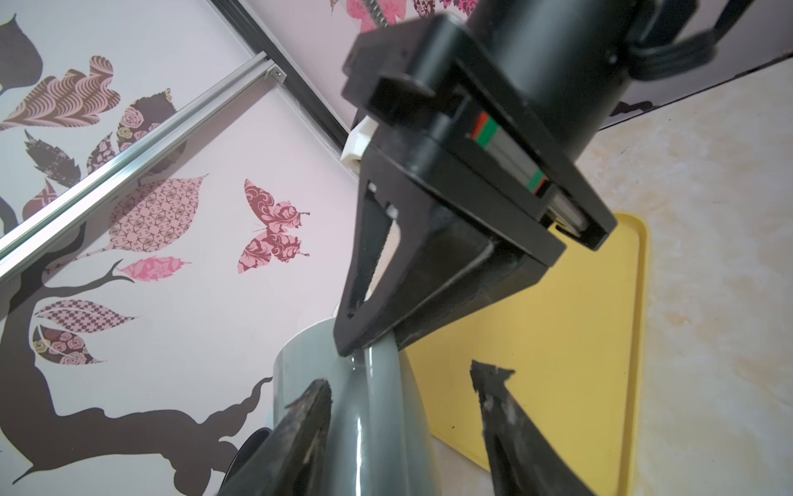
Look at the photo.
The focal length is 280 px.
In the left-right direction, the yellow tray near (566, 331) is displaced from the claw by 16.6 centimetres to the right.
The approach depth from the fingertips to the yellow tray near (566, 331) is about 14.3 centimetres.
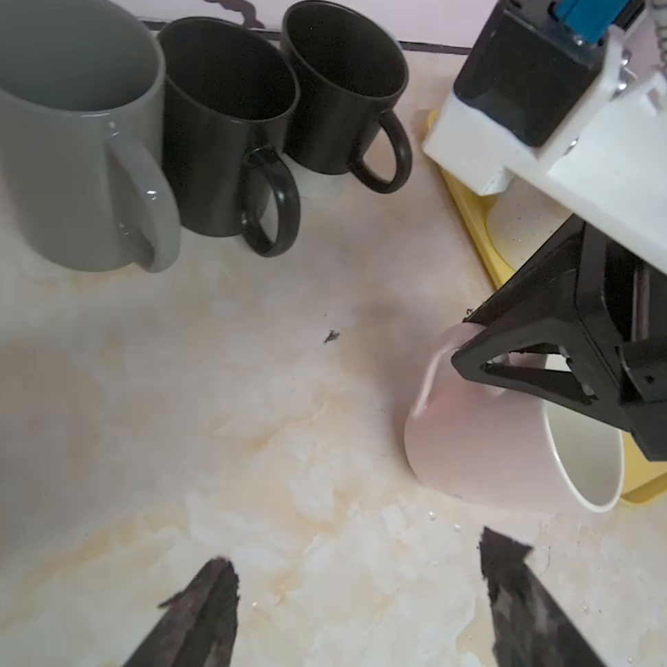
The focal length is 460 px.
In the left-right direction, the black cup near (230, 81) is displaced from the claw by 7.9 centimetres to the left.
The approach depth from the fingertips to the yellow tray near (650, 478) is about 21.3 centimetres.
